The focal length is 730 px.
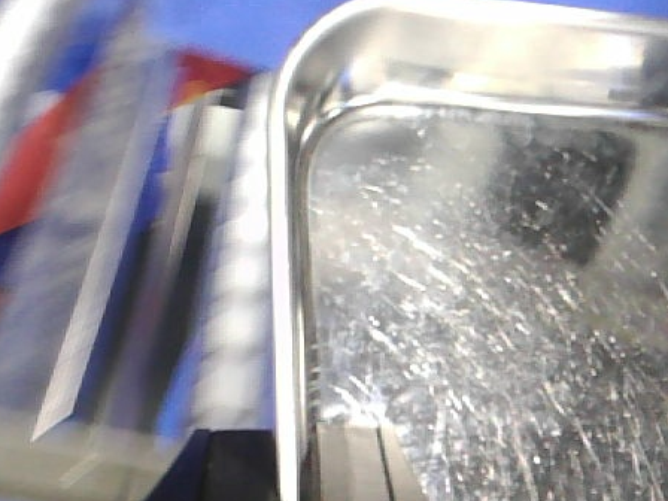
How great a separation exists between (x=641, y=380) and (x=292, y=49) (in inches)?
4.34

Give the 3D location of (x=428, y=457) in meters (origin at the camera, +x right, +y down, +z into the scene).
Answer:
(0.020, 0.044, 0.160)

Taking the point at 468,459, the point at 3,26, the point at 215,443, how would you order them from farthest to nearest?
the point at 3,26 > the point at 468,459 > the point at 215,443

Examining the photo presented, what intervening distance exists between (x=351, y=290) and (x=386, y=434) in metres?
0.061

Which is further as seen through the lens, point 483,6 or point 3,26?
point 3,26

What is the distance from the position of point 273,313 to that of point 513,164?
0.089 metres

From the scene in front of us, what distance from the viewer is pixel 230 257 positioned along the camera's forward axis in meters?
0.430

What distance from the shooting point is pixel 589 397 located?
0.173m

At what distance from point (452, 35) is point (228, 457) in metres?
0.118

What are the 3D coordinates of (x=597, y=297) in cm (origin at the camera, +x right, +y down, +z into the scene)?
(6.2, 1.1, 18.2)

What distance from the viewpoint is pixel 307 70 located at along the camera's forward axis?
6.47 inches

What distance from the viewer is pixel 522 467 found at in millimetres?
163

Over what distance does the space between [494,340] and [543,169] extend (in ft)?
0.159

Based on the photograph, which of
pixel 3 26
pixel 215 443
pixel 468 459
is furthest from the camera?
pixel 3 26

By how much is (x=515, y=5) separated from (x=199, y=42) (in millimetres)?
335

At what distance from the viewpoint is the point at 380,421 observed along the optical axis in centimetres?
15.9

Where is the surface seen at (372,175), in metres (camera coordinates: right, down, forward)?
(0.009, -0.018, 0.181)

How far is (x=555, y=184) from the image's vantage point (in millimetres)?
192

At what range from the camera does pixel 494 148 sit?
0.192 metres

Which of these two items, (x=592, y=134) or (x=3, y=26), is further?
(x=3, y=26)

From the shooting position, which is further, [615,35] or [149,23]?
[149,23]

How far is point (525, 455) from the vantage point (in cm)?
16.5

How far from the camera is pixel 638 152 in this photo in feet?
0.657
